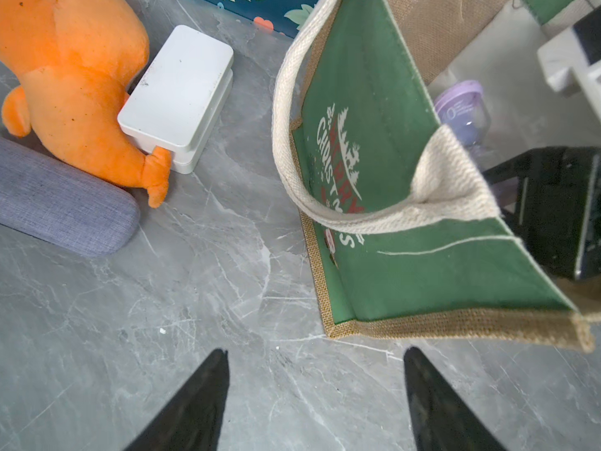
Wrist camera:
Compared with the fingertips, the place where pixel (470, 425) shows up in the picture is lower.
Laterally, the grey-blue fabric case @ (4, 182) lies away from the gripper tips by 25.7 centimeters left.
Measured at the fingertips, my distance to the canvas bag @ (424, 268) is 8.4 centimeters.
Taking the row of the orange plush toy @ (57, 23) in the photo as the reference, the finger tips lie below it.
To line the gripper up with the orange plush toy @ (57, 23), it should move 22.3 centimeters left and 11.0 centimeters up.
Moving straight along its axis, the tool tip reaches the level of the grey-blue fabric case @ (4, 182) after 14.5 centimeters.
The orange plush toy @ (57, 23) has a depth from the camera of 23.3 centimeters.
